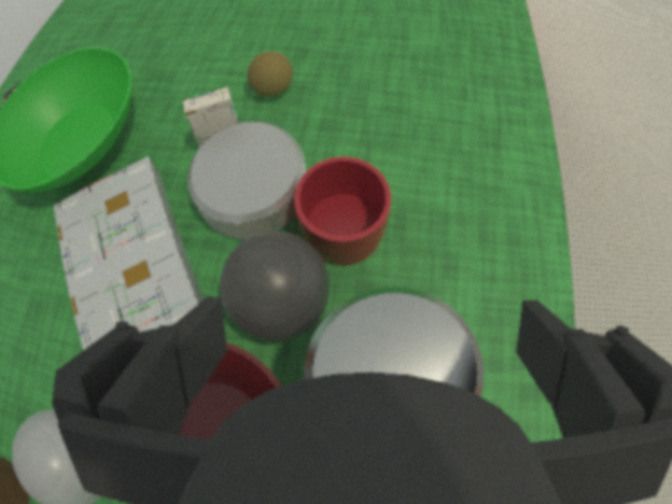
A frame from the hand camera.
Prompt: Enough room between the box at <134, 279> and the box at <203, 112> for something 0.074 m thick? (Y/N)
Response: N

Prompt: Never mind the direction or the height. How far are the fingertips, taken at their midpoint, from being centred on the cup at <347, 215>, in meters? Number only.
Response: 0.103

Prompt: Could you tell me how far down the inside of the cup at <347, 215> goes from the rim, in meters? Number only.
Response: 0.041

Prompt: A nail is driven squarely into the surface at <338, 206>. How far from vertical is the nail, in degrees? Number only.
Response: 0

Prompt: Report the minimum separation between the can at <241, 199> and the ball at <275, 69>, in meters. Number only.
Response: 0.042

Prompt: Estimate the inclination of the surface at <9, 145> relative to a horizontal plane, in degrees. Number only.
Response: 52

